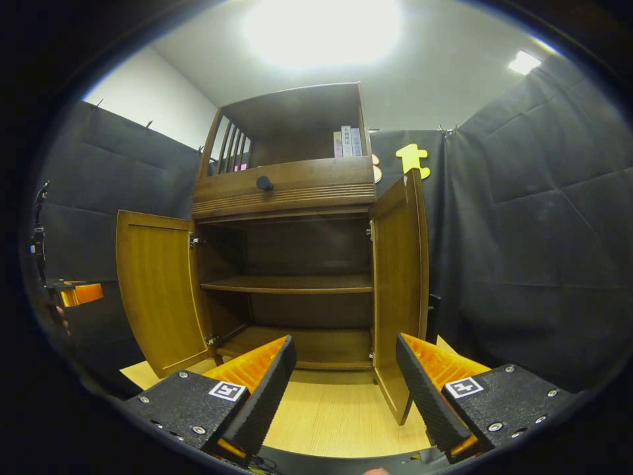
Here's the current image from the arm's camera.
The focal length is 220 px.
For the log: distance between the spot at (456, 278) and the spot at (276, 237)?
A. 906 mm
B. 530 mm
A. 906 mm
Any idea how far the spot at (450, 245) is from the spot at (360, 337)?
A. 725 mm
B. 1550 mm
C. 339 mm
A. 725 mm
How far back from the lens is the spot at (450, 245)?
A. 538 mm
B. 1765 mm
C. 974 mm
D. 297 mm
C. 974 mm
